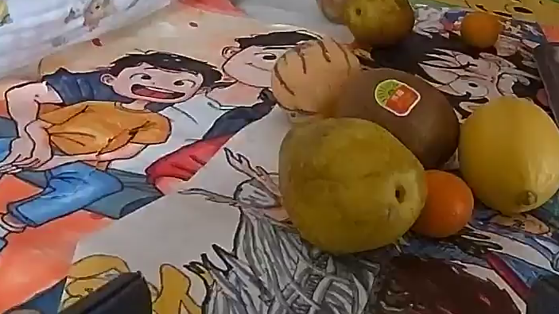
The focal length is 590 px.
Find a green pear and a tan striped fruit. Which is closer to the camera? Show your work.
Green pear: at (352, 185), depth ~ 21.5 cm
Tan striped fruit: at (312, 78), depth ~ 31.1 cm
Comparison: 21.5 < 31.1
Answer: green pear
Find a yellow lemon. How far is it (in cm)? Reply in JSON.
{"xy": [514, 153], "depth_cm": 26.3}
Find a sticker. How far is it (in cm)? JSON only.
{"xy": [402, 106], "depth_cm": 27.5}
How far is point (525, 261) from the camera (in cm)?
24.0
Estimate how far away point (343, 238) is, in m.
0.219
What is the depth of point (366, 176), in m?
0.216
